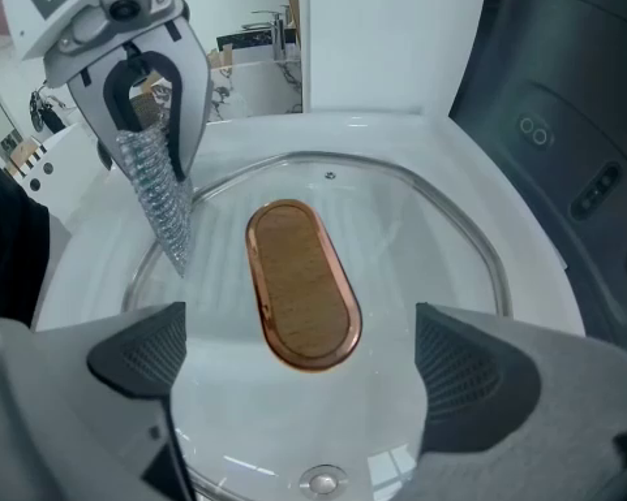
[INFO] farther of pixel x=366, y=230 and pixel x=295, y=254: pixel x=366, y=230
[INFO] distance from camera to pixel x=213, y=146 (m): 0.20
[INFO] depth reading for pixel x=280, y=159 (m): 0.20
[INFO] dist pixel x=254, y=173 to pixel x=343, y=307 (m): 0.18
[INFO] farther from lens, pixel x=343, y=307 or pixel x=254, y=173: pixel x=254, y=173
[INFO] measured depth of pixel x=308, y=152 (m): 0.20
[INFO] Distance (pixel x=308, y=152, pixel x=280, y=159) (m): 0.03
